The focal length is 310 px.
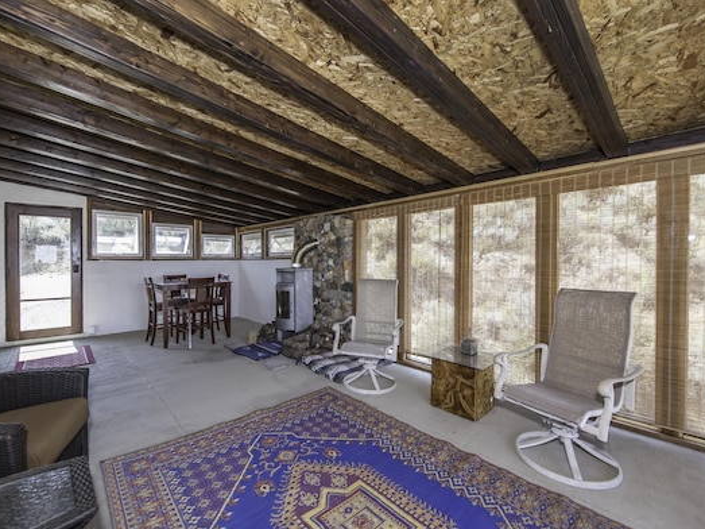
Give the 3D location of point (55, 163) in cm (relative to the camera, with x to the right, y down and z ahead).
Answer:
(-393, -132, 388)

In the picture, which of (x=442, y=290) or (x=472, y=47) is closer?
(x=472, y=47)

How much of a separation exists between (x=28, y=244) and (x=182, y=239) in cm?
245

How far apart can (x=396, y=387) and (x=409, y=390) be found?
0.14 m

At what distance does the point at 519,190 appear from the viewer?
10.9 ft

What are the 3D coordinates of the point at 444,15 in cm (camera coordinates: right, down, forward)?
(42, -117, 152)

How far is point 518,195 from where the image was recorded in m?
3.32

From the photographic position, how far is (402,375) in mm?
3852

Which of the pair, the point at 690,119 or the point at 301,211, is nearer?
the point at 690,119

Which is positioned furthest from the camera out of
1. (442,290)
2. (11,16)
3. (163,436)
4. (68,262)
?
(68,262)

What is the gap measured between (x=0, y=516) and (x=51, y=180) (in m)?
5.51

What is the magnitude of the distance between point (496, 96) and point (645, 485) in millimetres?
2595

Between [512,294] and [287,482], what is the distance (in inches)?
106

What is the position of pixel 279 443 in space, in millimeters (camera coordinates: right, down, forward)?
(-550, 1320, 2280)

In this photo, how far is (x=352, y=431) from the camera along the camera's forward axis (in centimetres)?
250

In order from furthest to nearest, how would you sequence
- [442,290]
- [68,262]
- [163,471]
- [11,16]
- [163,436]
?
1. [68,262]
2. [442,290]
3. [163,436]
4. [163,471]
5. [11,16]

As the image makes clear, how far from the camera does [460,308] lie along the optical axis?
3.69m

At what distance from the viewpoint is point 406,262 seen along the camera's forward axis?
4.29 meters

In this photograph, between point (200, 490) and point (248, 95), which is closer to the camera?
point (200, 490)

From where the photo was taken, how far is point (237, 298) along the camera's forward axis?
297 inches

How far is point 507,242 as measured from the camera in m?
3.39

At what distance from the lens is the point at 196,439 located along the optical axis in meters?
2.28

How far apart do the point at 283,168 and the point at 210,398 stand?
2478 mm
